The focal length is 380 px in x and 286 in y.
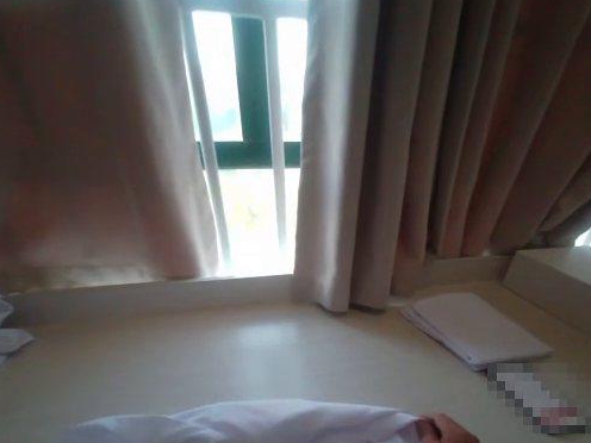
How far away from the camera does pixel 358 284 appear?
0.749 m

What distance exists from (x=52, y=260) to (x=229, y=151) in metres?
0.465

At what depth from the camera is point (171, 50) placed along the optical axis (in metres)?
0.720

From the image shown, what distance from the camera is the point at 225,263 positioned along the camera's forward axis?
2.941 ft

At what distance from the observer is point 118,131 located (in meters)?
0.696

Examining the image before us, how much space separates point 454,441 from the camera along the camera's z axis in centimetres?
36.4

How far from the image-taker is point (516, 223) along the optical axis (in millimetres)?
883

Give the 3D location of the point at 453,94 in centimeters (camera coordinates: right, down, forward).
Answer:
(27.4, -28.0, 72.0)

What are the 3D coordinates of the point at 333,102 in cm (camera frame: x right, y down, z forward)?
(6.3, -23.7, 66.9)

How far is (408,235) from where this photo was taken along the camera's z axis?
747 millimetres

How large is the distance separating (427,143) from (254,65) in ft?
1.167

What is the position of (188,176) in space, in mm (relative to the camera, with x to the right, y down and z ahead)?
(-196, -103, 765)

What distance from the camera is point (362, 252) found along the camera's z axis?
0.728m

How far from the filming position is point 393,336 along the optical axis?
0.715 meters
